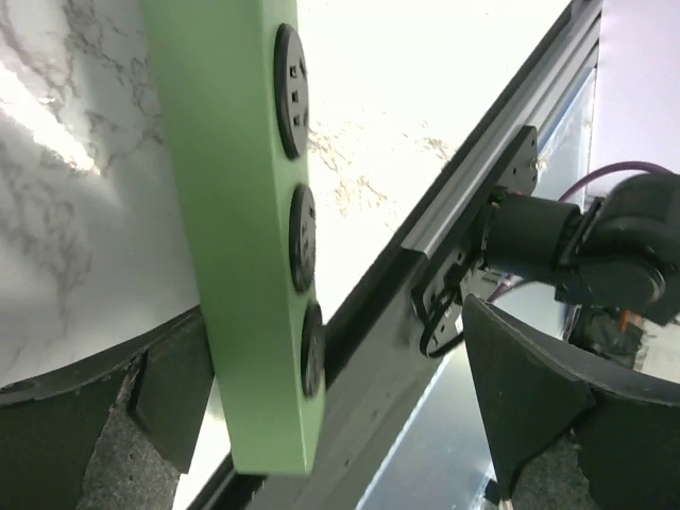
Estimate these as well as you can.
If you measured from the camera, would the surface at <324, 438> or the surface at <92, 196> be closer?
Answer: the surface at <92, 196>
If you measured from the camera, would the strip @ <228, 214> or the surface at <409, 95> be closer?
Answer: the strip @ <228, 214>
If you measured from the camera, would the surface at <278, 425> or the surface at <232, 65> be closer?
Answer: the surface at <232, 65>
If you measured from the camera, would the surface at <228, 221> or the surface at <249, 460> be closer?
Answer: the surface at <228, 221>
What is the true 3D distance from the surface at <324, 438> to the strip @ <228, 214>?
Answer: 7.0 in
